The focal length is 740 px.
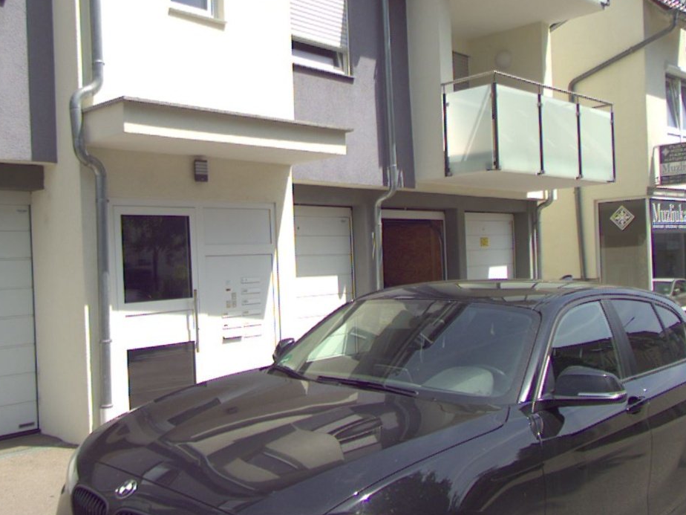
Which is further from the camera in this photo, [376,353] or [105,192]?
[105,192]

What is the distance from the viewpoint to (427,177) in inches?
430

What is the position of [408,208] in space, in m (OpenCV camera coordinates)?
(0.98, -0.73, 11.80)

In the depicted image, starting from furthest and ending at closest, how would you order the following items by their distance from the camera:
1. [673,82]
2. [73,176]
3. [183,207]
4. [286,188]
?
[673,82] > [286,188] > [183,207] > [73,176]

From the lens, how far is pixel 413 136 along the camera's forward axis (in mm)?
10956

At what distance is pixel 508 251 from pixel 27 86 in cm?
1019

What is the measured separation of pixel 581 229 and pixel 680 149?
7.60ft

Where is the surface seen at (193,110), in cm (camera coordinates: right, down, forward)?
(-130, -124, 633)

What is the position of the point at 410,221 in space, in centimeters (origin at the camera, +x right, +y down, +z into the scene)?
(106, -57, 1240)

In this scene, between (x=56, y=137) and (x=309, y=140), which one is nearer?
(x=56, y=137)

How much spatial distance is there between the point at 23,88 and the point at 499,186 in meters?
8.62

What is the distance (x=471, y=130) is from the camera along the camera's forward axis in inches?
412

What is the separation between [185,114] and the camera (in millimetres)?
6267

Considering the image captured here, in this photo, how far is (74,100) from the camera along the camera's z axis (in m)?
5.99

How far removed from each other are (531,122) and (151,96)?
598 cm

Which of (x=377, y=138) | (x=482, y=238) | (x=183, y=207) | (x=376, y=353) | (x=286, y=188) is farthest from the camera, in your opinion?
(x=482, y=238)

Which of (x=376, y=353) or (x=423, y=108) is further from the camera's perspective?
(x=423, y=108)

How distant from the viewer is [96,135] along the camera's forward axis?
6.00m

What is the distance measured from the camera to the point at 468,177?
11.2 metres

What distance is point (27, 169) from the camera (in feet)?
20.9

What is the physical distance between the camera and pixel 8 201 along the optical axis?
6.53 metres

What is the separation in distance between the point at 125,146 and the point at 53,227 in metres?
0.99

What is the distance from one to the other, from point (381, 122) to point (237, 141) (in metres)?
3.93
